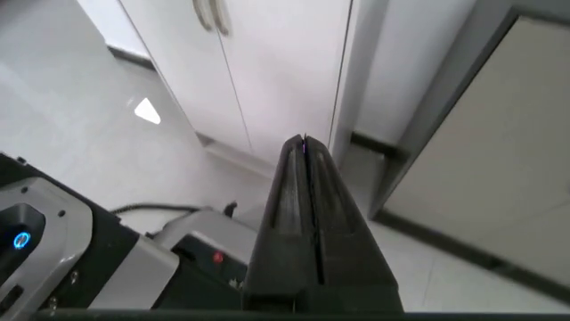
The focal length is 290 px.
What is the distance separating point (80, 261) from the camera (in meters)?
0.235

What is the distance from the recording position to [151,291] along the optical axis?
0.720 feet

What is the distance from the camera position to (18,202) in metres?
0.250

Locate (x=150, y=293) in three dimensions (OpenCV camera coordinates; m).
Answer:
(-0.100, 0.102, 0.219)

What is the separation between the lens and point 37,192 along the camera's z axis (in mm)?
258

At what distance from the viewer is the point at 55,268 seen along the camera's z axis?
0.224 meters

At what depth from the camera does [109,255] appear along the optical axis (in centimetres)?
23.6

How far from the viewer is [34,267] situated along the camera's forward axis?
0.745 ft

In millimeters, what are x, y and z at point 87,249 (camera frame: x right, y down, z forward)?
(-162, 75, 239)

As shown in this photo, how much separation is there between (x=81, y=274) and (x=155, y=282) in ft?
0.210

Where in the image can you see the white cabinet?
(276, 62)

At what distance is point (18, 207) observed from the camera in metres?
0.251
